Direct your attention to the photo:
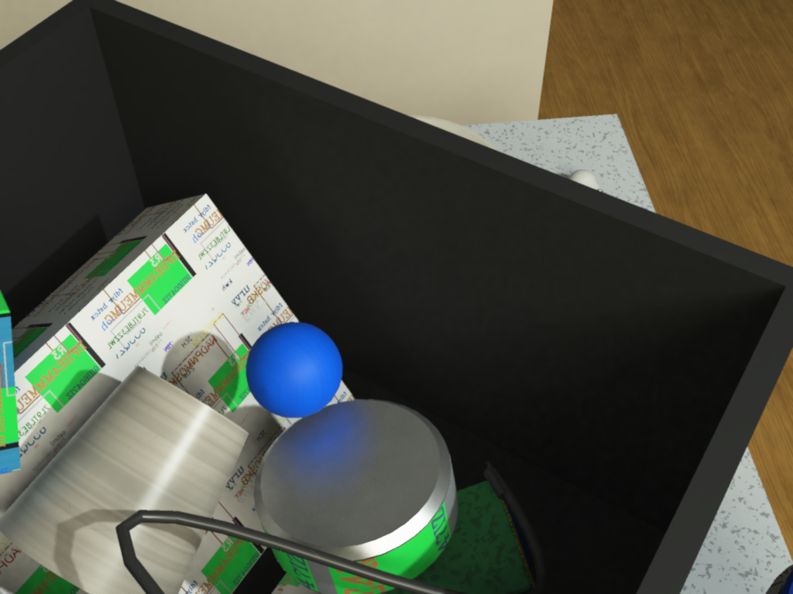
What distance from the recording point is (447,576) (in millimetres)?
418

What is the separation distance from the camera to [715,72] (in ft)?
7.043

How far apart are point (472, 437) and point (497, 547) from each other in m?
0.190

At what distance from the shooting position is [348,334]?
24.04 inches

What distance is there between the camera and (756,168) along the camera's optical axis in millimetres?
1949

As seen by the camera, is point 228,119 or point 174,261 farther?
point 228,119

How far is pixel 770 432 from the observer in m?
1.555

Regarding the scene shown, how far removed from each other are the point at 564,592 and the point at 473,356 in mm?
138

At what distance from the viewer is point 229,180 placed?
22.37 inches

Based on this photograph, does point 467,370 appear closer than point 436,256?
No

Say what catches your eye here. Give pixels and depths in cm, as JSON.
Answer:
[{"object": "ball", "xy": [293, 370], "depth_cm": 42.2}, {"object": "cup", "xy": [124, 476], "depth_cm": 39.0}]

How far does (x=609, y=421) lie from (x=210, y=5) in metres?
0.660

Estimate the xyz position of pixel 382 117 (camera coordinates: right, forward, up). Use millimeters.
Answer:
(-6, 469, 84)

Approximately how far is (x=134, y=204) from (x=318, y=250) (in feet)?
0.468

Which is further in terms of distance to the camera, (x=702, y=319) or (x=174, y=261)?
(x=174, y=261)

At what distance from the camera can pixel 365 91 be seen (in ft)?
3.596

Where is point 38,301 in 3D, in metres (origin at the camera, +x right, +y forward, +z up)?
(-0.212, 0.591, -0.003)

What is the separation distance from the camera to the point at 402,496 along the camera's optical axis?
40.6 cm
